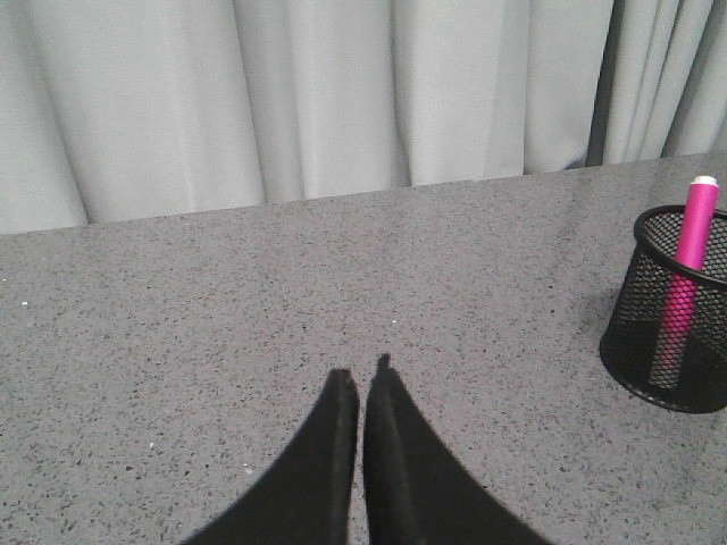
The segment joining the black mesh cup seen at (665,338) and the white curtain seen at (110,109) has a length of 45.7 cm.
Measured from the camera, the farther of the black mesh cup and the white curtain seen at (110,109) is the white curtain.
